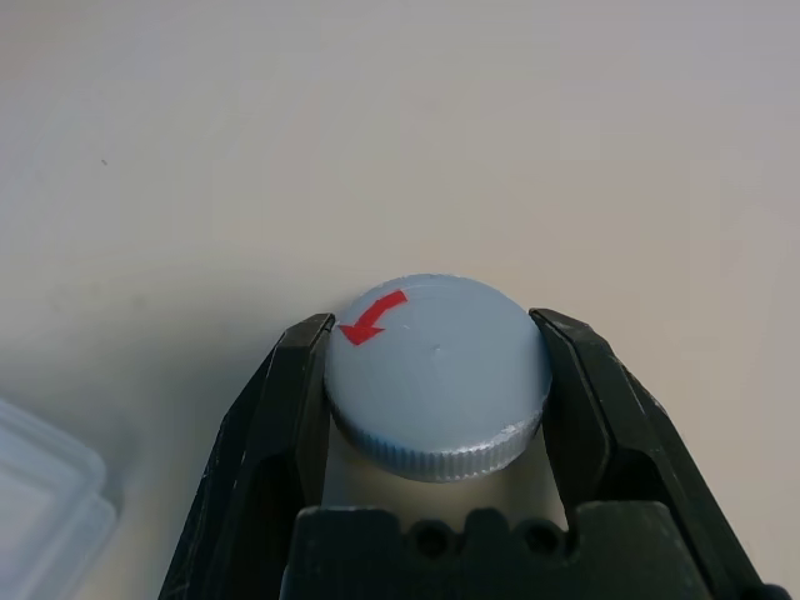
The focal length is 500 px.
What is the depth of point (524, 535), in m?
0.061
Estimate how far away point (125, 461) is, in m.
0.110
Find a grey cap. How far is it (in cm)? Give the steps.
Position in the image: (438, 369)
Edge pixels: (325, 378), (550, 378)
Size in pixels = 550 - 325 = 225 px
True size ~ 4.7 cm
Depth = focal length * true size / size in pixels = 500 * 4.7 / 225 = 10.4 cm
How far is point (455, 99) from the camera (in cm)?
17.7
